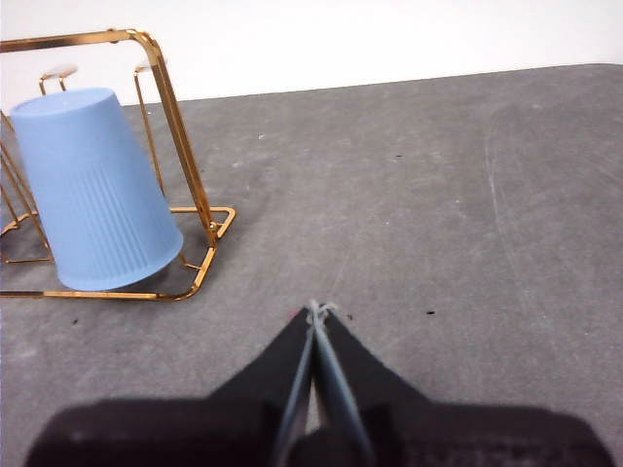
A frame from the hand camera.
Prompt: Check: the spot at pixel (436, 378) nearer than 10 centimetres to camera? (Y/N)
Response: N

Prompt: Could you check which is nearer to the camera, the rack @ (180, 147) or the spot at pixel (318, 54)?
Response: That's the rack @ (180, 147).

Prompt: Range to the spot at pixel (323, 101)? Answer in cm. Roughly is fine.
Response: Roughly 66 centimetres.

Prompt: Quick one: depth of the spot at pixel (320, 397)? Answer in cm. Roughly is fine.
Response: About 11 centimetres.

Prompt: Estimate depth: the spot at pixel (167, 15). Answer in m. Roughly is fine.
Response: It's roughly 0.67 metres from the lens.

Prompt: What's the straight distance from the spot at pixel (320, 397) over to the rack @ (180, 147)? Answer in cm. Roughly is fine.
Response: It's about 25 centimetres.

